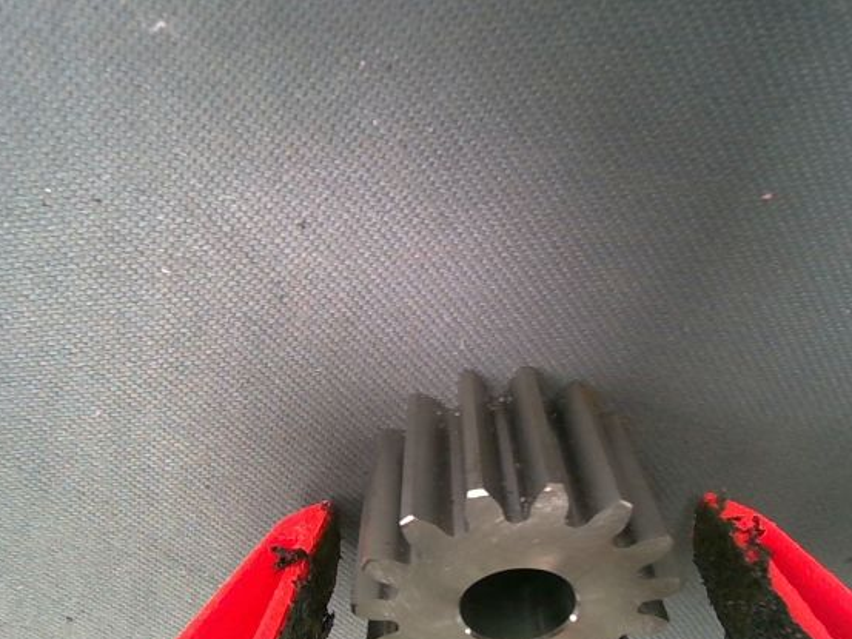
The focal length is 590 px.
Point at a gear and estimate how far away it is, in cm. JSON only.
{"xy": [513, 542], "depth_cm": 7.1}
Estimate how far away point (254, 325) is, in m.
0.079
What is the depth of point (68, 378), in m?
0.081
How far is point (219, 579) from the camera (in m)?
0.104
